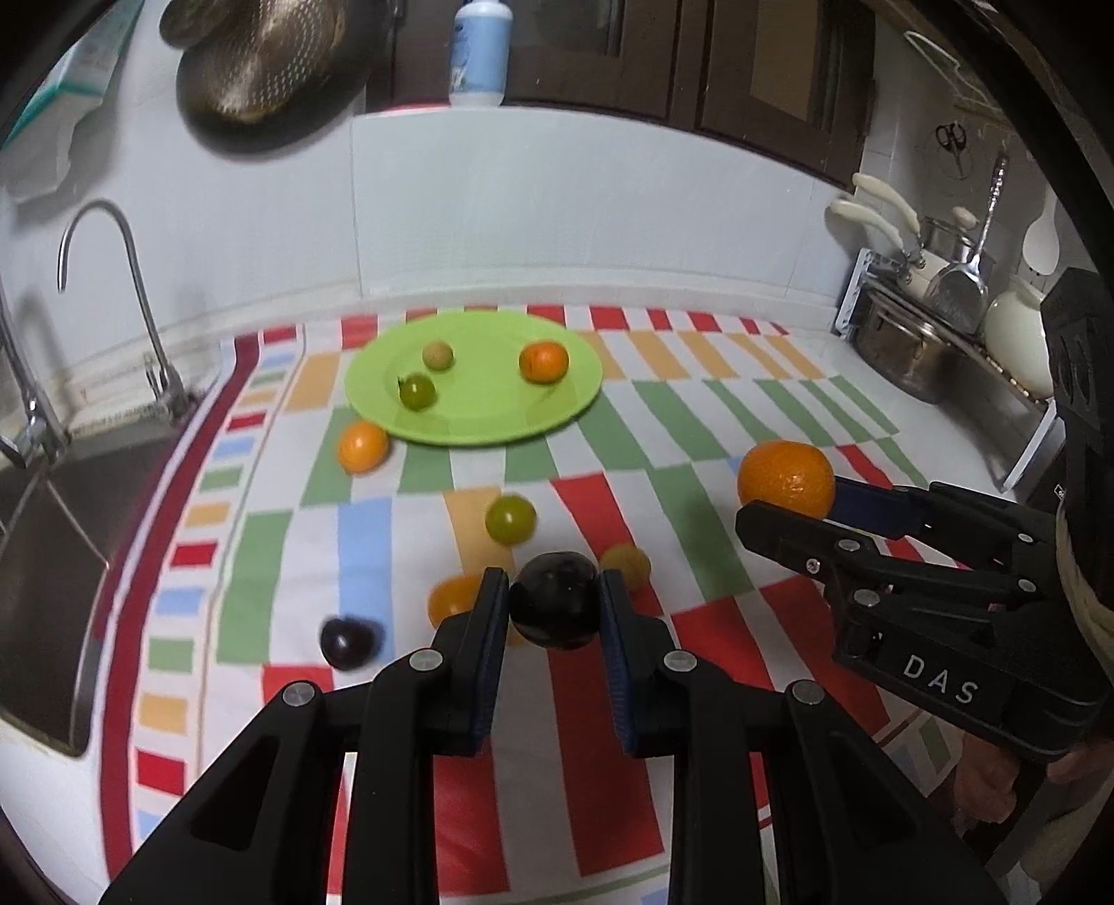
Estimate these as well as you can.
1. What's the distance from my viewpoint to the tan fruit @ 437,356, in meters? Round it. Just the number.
0.35
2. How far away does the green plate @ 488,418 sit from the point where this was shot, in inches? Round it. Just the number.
12
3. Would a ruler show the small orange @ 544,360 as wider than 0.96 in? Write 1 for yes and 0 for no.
1
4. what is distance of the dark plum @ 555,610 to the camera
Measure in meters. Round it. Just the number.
0.11
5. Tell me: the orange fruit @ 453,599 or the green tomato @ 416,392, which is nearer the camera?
orange fruit
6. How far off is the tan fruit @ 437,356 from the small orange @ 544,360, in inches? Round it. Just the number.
4
